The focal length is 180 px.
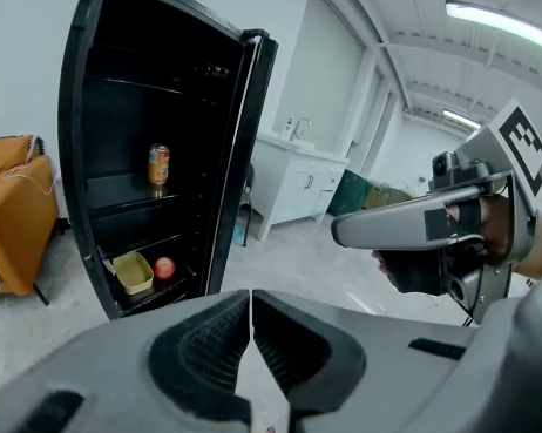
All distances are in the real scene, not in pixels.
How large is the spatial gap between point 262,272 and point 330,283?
1.730 ft

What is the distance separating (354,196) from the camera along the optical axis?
7.700 ft

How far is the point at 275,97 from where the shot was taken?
4.529ft

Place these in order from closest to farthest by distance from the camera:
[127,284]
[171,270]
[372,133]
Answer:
[127,284] → [171,270] → [372,133]

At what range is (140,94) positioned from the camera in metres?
0.391

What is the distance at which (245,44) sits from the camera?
30.8cm

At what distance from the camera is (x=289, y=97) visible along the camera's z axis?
1.610 metres

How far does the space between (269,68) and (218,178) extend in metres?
0.312

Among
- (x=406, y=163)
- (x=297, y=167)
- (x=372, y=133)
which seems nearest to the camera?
(x=297, y=167)

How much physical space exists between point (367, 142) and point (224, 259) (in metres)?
3.957

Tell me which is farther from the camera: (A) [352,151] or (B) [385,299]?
(A) [352,151]

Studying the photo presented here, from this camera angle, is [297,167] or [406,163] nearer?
[297,167]

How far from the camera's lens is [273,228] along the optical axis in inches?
67.49

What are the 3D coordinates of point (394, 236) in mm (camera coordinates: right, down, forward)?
(83, 14, 108)

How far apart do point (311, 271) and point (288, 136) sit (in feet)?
4.028

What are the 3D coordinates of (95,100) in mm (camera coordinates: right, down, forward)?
(-487, -326, 296)

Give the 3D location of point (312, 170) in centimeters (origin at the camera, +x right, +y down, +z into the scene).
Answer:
(34.7, -37.4, 142.9)

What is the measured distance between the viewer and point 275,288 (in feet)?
3.552

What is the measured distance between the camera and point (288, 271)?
1.259 metres

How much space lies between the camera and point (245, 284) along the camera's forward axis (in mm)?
1030

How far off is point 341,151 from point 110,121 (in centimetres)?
304.6

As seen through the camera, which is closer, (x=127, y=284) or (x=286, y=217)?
(x=127, y=284)

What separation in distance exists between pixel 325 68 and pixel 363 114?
5.560 ft
